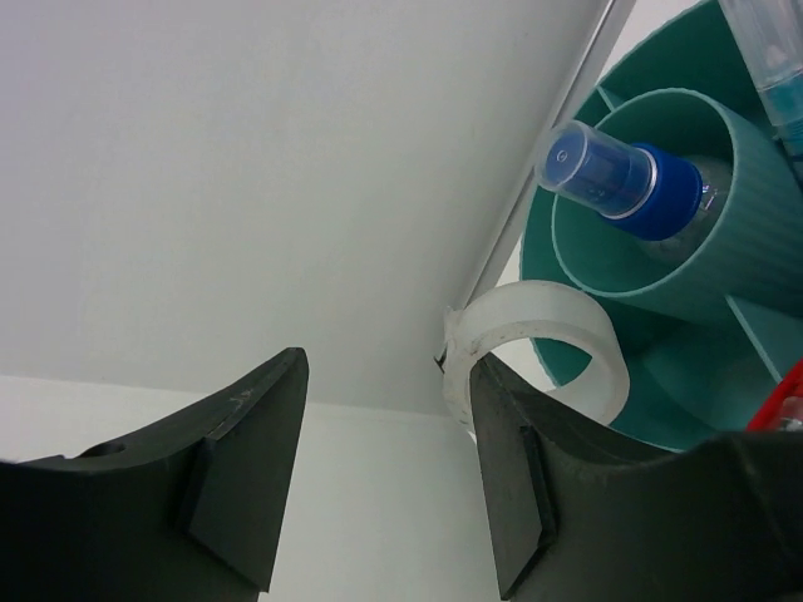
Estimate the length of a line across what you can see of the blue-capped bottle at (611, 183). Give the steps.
Real span ≈ 4.8 cm
Edge pixels: (542, 160), (717, 219)
Apparent span = √((717 - 542)² + (219 - 160)²) = 185 px
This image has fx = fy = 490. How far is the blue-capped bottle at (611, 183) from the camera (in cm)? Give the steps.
Distance from the camera = focal length · real span / apparent span = 490 · 4.8 / 185 = 12.7 cm
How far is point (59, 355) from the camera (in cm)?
38.8
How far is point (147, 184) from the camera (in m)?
0.347
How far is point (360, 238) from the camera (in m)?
0.417
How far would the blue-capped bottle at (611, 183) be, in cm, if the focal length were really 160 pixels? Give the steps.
Distance from the camera = focal length · real span / apparent span = 160 · 4.8 / 185 = 4.2 cm
